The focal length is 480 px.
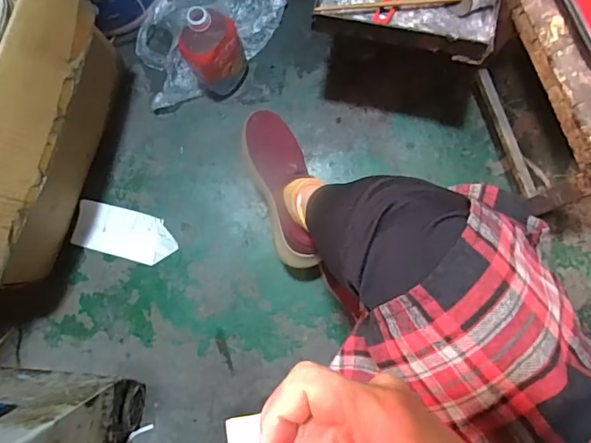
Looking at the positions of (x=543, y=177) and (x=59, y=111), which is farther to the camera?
(x=543, y=177)

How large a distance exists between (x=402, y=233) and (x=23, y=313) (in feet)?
2.546

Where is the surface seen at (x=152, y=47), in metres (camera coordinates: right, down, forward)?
(-0.281, -0.341, 0.905)

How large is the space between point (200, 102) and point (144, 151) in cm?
13.7

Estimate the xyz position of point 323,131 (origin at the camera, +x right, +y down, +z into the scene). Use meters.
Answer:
(0.050, -0.167, 0.867)

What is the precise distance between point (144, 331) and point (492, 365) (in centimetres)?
67.5

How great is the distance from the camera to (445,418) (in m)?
0.314

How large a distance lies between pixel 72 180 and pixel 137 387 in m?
0.355

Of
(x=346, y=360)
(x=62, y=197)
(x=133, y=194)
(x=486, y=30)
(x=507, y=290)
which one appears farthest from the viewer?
(x=133, y=194)

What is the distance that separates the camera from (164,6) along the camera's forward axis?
0.836 metres

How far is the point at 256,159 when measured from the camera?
2.326ft

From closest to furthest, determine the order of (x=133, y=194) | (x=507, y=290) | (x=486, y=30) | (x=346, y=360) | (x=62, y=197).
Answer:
(x=507, y=290) < (x=346, y=360) < (x=486, y=30) < (x=62, y=197) < (x=133, y=194)

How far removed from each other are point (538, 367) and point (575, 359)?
37 millimetres

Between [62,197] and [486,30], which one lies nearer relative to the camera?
[486,30]

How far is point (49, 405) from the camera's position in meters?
0.583

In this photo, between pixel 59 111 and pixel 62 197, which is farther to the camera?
pixel 62 197

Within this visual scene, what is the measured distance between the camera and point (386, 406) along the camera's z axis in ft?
0.636

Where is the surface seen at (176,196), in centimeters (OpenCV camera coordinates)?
(-21.5, -4.7, 85.9)

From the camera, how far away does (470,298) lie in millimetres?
282

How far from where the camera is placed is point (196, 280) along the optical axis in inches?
33.23

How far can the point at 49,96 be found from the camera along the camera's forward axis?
0.596m

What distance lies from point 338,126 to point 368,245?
22.39 inches

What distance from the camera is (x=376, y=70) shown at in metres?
0.870
